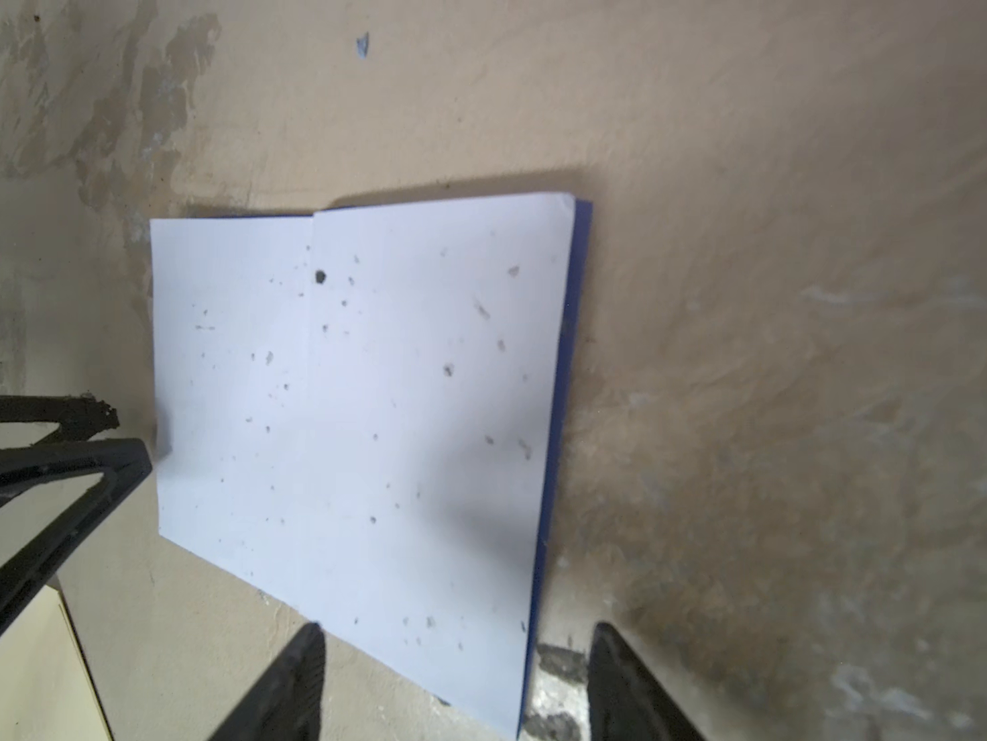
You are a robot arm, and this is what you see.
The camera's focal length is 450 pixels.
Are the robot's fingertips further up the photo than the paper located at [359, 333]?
No.
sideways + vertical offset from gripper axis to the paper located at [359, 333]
Left: 32 mm / up: 42 mm.
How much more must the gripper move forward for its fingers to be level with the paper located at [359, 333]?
About 72 mm.
